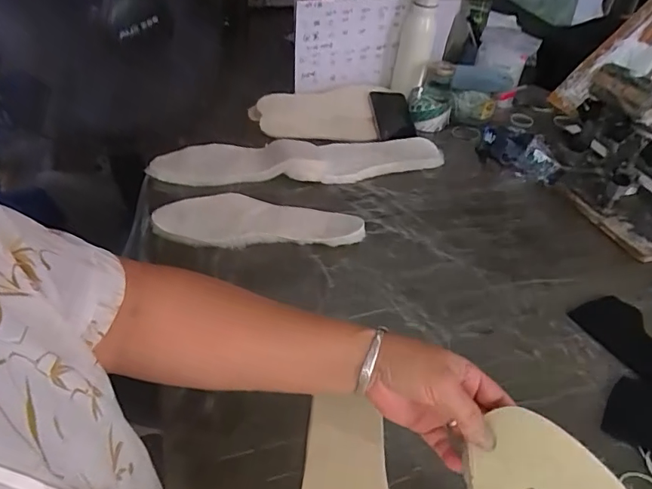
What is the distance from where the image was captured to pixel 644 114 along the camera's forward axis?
69.7cm

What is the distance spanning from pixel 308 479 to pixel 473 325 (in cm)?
28.1

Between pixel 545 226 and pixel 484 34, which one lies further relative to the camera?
pixel 484 34

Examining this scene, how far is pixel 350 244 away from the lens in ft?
2.236

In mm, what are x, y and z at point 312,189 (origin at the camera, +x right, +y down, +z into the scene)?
(-21, -87, 784)

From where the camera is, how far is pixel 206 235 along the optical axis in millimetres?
661

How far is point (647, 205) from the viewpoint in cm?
79.7

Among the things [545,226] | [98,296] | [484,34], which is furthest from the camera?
[484,34]

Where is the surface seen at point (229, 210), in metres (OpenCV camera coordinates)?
(-0.135, -0.048, 0.691)

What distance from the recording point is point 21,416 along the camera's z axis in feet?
0.790

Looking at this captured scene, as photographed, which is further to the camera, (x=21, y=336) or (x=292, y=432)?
(x=292, y=432)

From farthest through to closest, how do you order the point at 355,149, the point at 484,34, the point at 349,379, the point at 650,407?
the point at 484,34, the point at 355,149, the point at 650,407, the point at 349,379

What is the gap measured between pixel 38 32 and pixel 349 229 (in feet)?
1.759

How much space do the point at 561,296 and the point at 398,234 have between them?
0.769 feet

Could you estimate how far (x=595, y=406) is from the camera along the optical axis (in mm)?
523

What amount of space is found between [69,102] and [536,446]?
803mm

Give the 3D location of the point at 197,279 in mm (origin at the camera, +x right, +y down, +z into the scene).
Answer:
(-105, 29, 405)

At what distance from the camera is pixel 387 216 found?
2.471ft

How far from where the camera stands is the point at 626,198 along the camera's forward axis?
78.9cm

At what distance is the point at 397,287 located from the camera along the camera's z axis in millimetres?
646

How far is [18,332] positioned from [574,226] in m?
0.778

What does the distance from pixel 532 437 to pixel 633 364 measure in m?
0.289

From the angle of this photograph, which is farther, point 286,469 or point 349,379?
point 286,469
